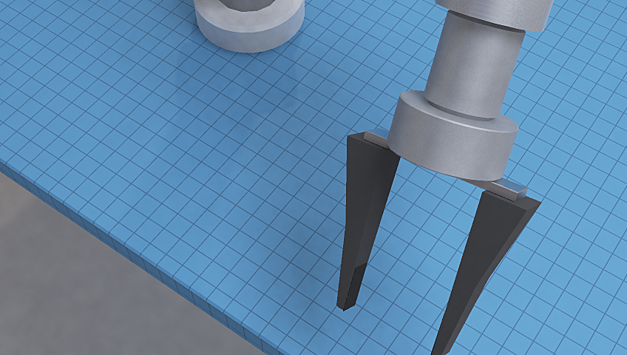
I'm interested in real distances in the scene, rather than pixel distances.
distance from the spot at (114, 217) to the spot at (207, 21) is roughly 8 in
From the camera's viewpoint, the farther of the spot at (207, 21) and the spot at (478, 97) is the spot at (207, 21).
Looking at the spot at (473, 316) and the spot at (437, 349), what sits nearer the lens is the spot at (437, 349).
